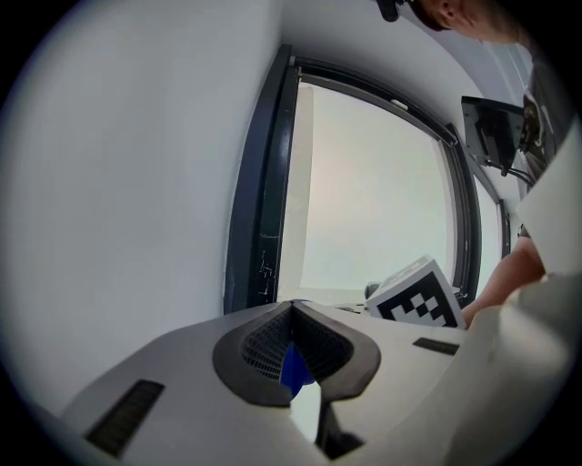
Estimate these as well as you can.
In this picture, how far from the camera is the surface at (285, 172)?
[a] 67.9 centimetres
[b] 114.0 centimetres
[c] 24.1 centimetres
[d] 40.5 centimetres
c
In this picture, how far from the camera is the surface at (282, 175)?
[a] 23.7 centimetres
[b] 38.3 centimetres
a
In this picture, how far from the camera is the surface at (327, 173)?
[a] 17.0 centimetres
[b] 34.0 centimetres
b
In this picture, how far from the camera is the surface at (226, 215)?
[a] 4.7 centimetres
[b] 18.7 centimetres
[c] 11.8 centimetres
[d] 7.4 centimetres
b
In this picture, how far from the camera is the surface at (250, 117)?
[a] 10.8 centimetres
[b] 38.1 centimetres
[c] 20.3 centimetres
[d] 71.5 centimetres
c
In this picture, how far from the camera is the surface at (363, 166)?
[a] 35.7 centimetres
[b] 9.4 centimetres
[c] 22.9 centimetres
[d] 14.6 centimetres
a
